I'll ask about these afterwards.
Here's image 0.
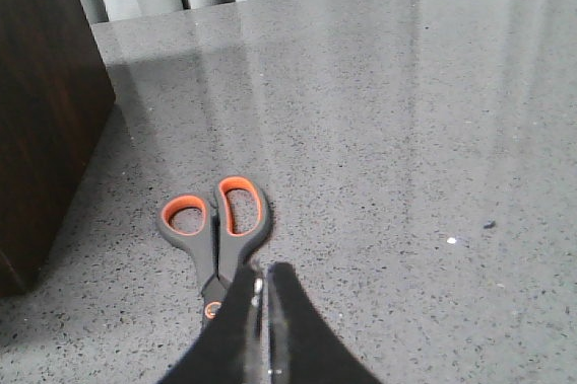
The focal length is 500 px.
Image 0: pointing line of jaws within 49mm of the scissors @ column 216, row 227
No
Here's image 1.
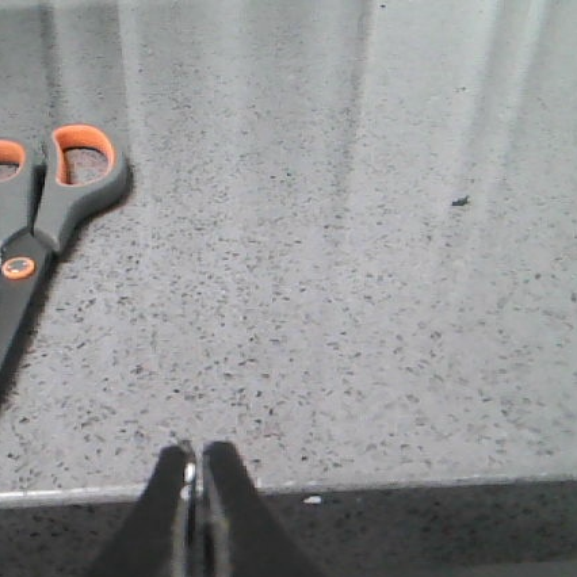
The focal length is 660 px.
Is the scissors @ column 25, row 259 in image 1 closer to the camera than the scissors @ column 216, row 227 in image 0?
Yes
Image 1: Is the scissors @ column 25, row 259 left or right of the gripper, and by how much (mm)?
58mm to the left
